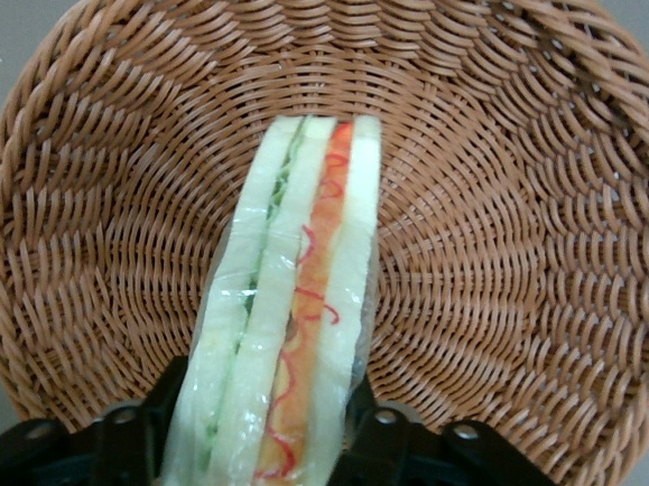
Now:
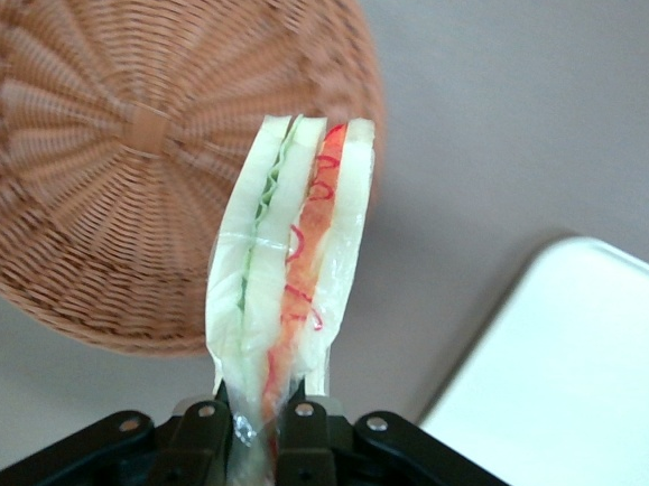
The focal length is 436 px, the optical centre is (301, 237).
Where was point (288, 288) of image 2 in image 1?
moved
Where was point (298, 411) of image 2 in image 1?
on the gripper
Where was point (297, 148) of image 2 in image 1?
moved
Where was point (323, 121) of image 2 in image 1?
moved
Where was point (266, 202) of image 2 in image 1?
moved
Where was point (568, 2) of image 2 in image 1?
out of view
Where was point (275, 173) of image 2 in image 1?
moved
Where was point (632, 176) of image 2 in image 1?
out of view
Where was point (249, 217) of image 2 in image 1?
moved
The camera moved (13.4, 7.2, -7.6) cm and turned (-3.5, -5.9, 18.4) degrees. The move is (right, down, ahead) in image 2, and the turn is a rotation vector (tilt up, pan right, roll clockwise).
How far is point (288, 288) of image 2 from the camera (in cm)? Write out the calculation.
Same point in image 1: it moved, so can't triangulate
Depth ≈ 13.3 cm
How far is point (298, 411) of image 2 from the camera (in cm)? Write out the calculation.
Same point in image 1: it moves with the camera, so can't triangulate
Depth ≈ 11.6 cm
